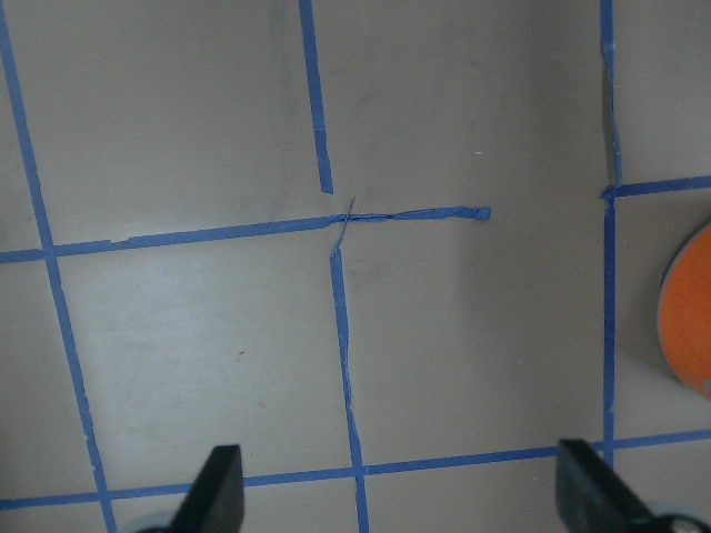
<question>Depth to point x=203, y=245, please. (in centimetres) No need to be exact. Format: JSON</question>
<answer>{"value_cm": 45}</answer>
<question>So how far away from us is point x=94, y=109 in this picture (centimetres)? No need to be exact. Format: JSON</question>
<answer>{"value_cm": 42}</answer>
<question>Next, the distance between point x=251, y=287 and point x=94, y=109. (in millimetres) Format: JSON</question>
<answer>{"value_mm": 195}</answer>
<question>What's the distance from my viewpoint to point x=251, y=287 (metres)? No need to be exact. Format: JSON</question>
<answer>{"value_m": 0.45}</answer>
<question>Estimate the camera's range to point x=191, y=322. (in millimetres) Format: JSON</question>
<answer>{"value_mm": 458}</answer>
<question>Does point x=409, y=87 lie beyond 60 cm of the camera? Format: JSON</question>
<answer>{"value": false}</answer>
